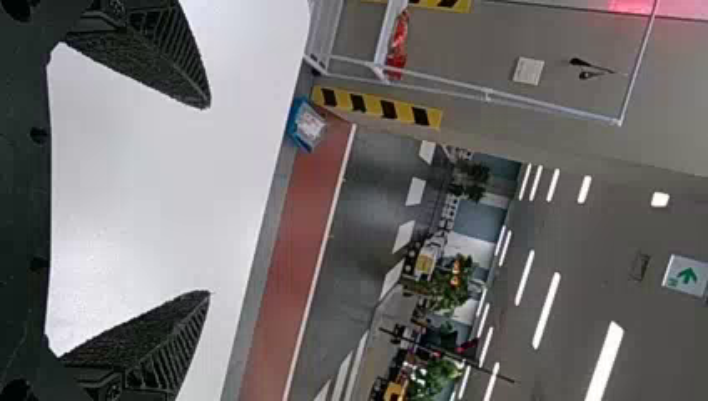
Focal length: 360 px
measured depth of the surface at <107, 156> (m):
0.27
depth of the surface at <565, 331> (m):
4.69
extra camera distance the surface at <456, 243> compared to the surface at <538, 284> (m):
5.02
farther from camera (the surface at <239, 201> vs the surface at <548, 324>):
surface at <548, 324>
spatial distance the surface at <565, 331> to the surface at <107, 156> (m):
5.60
the surface at <657, 329> depth from viewpoint (m):
2.82
